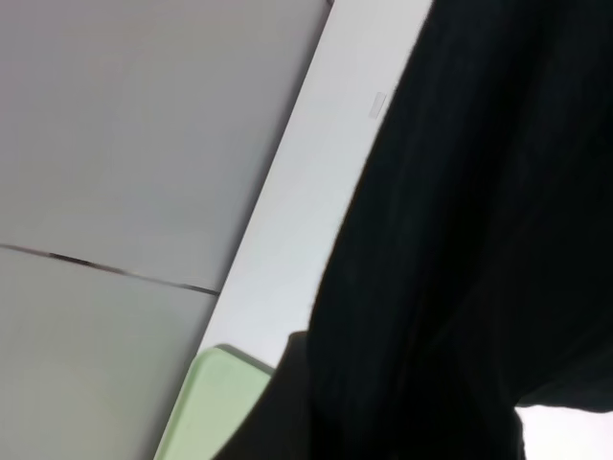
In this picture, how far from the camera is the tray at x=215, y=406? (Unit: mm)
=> About 684mm from the camera.
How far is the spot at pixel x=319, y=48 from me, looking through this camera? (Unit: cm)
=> Approximately 72.1cm.
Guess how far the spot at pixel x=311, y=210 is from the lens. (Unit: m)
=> I'd estimate 0.679m.
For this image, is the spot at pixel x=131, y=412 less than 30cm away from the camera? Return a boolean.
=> false
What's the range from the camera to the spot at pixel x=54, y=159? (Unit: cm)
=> 51.7cm from the camera.
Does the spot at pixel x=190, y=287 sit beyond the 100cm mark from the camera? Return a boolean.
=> false
